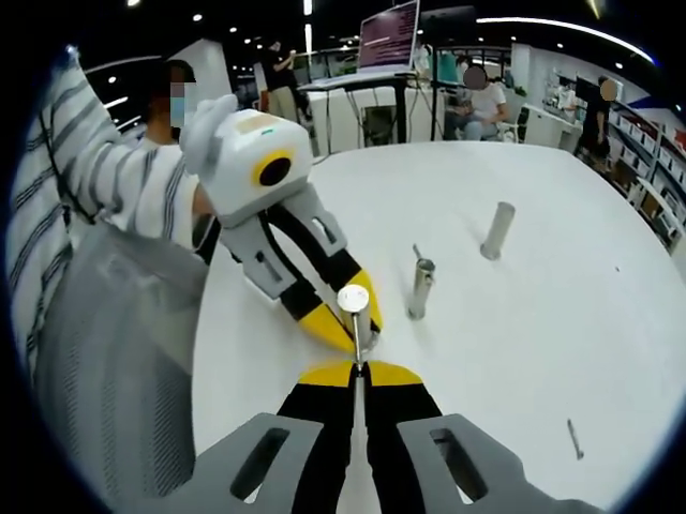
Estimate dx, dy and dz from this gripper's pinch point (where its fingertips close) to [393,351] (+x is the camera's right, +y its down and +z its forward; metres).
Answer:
(0.028, 0.009, 0.042)

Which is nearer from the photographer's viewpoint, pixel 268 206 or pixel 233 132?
pixel 233 132

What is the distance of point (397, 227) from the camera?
269 mm

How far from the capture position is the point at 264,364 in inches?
6.61

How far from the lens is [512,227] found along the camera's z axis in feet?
0.824

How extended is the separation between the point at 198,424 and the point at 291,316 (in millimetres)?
143

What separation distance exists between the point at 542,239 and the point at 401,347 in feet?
0.821

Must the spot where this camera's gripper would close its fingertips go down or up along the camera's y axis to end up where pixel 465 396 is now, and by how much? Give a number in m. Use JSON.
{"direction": "down", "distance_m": 0.039}

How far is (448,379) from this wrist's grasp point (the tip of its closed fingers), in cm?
7.6

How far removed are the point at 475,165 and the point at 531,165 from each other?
199mm

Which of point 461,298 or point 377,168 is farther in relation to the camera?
point 377,168

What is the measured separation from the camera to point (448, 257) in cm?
22.8

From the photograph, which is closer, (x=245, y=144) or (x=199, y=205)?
(x=245, y=144)

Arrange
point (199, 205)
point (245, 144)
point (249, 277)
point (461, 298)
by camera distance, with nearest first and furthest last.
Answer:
point (245, 144) < point (249, 277) < point (199, 205) < point (461, 298)

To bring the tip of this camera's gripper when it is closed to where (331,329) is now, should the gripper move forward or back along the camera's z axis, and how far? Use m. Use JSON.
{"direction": "forward", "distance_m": 0.020}

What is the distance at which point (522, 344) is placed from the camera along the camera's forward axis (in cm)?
15.0

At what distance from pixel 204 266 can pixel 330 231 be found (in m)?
0.207

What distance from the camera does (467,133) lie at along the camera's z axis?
1.470 metres

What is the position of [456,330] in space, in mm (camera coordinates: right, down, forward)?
(86, 58, 173)

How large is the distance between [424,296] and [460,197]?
216mm

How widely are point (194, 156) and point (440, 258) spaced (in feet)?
0.759

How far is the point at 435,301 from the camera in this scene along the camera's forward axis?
195 mm

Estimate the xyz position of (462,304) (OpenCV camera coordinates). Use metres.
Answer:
(0.099, 0.039, 0.188)

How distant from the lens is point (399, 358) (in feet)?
0.537

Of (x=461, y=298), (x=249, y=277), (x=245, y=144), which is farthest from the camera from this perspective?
(x=461, y=298)

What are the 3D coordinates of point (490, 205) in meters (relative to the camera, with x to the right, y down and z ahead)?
(0.204, -0.085, 0.288)

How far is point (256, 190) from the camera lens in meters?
0.122
